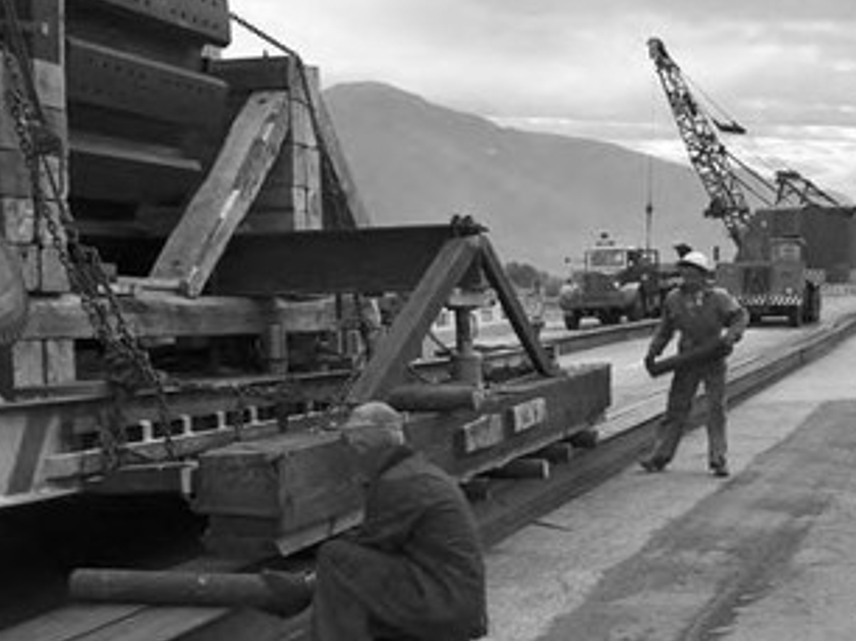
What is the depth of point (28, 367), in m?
5.906
